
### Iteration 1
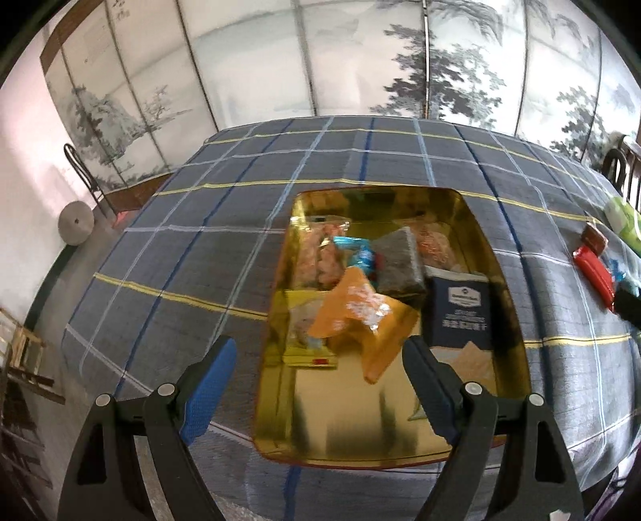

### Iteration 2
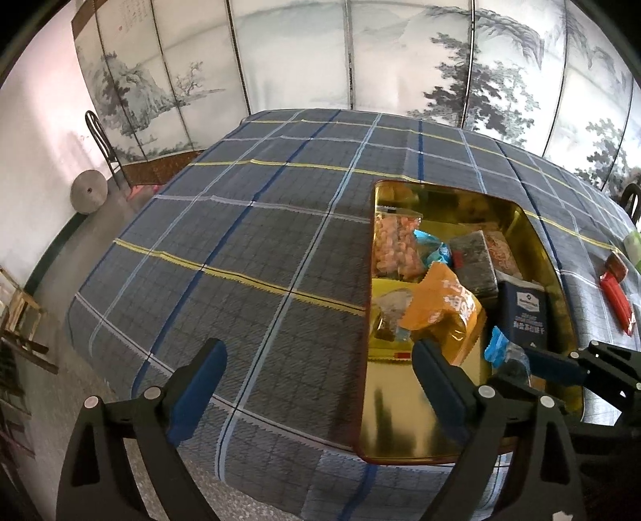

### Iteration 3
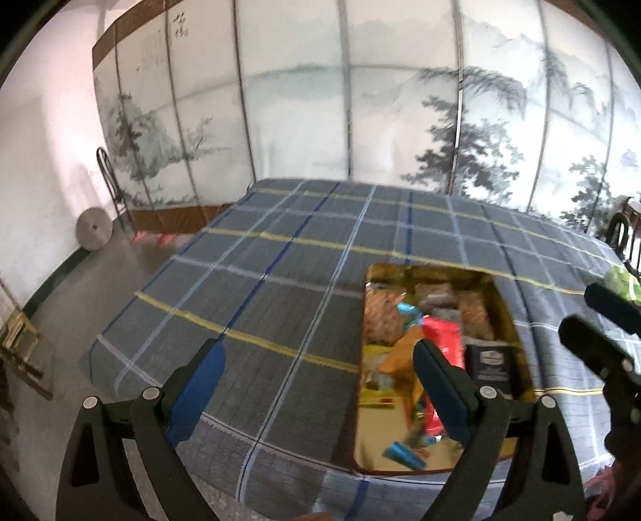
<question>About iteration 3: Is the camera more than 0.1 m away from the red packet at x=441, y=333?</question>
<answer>yes</answer>
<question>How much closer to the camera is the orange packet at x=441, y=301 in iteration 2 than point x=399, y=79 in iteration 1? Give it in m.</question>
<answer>0.585 m</answer>
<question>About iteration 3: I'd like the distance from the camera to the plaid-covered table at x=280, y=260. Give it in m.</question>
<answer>around 0.406 m</answer>
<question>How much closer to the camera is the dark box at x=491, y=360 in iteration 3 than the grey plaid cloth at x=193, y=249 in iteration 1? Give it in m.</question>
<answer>0.092 m</answer>
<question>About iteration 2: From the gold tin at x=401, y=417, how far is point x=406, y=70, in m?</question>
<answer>around 1.118 m</answer>
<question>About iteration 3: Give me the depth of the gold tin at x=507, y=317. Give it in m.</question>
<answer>around 0.226 m</answer>
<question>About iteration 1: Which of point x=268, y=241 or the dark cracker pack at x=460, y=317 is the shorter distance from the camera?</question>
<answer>the dark cracker pack at x=460, y=317</answer>
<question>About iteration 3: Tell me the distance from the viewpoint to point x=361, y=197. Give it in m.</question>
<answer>around 0.597 m</answer>
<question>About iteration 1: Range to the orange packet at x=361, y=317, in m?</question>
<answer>around 0.161 m</answer>
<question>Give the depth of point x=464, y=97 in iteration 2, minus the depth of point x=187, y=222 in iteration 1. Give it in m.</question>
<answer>0.350 m</answer>
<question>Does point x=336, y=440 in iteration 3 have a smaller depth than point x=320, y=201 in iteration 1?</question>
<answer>yes</answer>
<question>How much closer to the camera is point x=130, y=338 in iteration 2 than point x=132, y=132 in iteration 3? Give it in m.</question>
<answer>0.958 m</answer>
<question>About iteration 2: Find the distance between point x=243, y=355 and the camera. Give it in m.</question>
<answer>around 0.185 m</answer>
